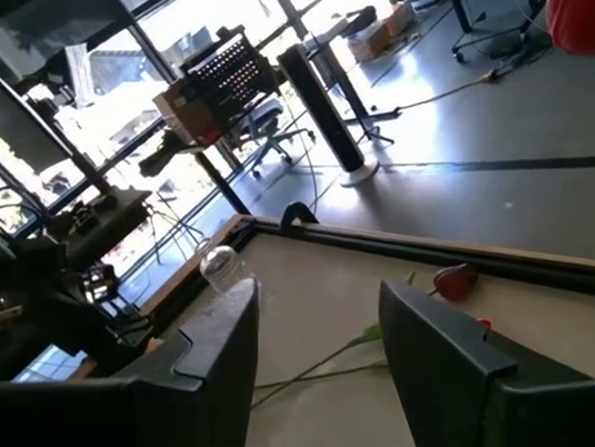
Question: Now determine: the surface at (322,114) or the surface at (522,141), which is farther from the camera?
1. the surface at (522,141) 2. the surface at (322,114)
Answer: 2

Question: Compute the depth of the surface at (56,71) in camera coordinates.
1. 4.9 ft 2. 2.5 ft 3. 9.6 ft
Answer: 3

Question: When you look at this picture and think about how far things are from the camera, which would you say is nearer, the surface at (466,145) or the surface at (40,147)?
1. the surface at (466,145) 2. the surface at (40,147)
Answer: 2

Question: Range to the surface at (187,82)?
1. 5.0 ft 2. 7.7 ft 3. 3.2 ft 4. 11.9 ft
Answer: 2

